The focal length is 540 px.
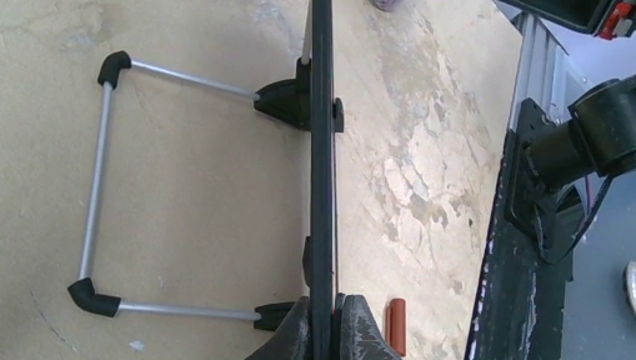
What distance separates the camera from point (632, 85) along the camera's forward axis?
482mm

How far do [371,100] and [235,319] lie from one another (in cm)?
24.1

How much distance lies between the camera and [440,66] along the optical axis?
0.573 metres

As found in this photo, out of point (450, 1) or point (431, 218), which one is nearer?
point (431, 218)

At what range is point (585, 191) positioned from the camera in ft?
2.121

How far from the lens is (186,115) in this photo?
0.361m

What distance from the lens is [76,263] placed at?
0.931ft

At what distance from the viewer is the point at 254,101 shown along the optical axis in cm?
39.8

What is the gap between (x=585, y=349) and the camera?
0.522m

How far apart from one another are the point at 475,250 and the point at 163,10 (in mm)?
323

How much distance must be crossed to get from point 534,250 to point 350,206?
0.236 metres

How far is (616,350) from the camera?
56.1 centimetres

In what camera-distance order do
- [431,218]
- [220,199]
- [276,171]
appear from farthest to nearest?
[431,218] > [276,171] > [220,199]

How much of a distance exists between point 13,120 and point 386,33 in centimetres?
34.9

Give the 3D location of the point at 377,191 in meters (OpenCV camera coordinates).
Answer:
(0.050, 0.010, 0.437)

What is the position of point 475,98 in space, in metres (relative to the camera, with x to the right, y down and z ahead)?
(0.175, -0.090, 0.590)

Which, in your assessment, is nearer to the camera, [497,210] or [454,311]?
[454,311]

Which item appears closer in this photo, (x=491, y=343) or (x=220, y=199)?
(x=220, y=199)

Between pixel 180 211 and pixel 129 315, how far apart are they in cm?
7.0

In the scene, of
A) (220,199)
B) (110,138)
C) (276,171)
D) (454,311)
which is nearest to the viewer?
(110,138)

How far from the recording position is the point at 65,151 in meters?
0.305

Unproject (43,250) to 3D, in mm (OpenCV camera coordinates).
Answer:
(-137, 36, 277)

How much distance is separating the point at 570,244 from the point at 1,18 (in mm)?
542
